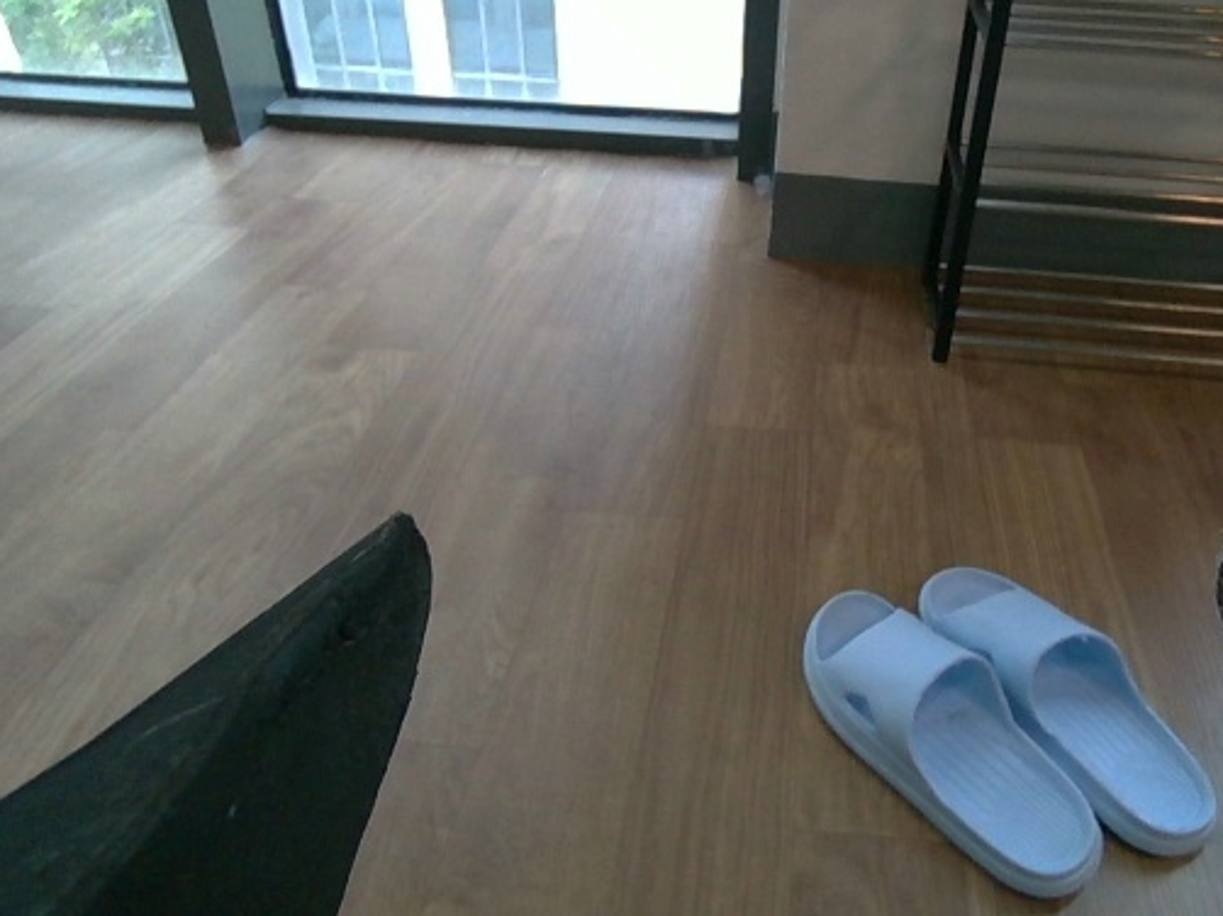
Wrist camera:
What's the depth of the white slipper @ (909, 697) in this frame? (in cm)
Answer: ~64cm.
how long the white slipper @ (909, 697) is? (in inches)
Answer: ~10in.
